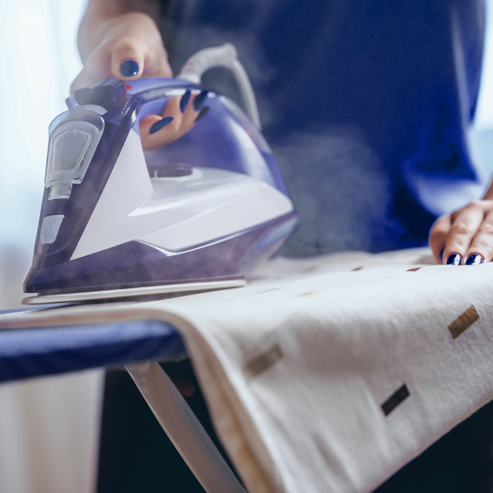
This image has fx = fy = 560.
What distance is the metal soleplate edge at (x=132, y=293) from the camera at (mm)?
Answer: Approximately 493 mm.
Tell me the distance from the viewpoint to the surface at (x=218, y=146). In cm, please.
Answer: Approximately 70.8 cm.
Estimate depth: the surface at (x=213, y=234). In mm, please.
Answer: Approximately 563 mm.
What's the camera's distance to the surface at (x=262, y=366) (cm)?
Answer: Approximately 33.6 cm.
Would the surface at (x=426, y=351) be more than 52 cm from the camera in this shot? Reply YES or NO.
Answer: NO.
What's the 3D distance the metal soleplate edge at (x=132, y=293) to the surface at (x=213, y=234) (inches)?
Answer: Approximately 4.3 in.
